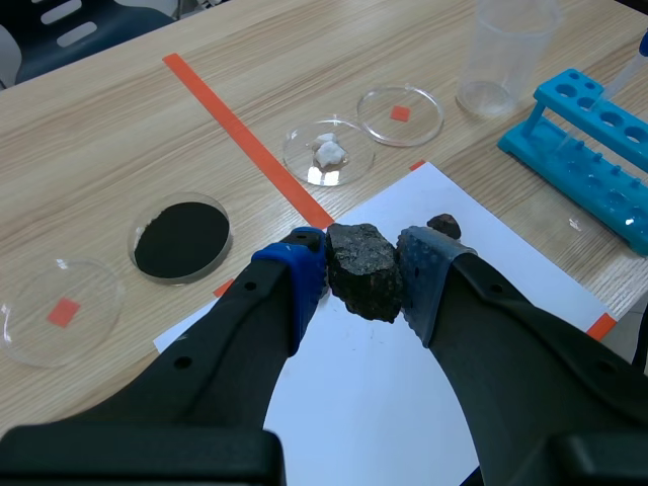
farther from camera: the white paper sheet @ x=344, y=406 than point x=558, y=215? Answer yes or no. no
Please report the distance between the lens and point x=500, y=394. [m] 0.09 meters
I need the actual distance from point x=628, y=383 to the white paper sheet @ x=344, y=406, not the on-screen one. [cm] 23 centimeters
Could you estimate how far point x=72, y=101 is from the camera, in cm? 44 centimeters
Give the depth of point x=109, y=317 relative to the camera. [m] 0.31 meters
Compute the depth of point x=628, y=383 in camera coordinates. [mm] 70 millimeters
